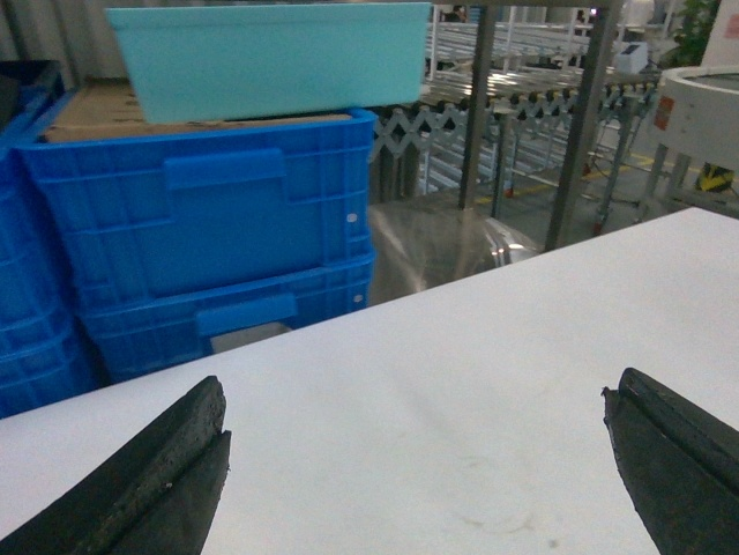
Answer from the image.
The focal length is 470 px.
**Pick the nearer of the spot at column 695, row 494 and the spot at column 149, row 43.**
the spot at column 695, row 494

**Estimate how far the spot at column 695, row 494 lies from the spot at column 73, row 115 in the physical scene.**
roughly 59.9 cm

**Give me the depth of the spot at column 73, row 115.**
roughly 49.0 cm

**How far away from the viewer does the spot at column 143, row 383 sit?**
roughly 43.2 cm

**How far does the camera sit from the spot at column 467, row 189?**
roughly 135.0 cm

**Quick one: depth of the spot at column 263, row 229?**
roughly 48.5 cm

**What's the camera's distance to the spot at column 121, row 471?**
roughly 7.2 cm

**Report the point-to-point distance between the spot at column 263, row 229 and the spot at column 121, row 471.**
roughly 43.0 cm

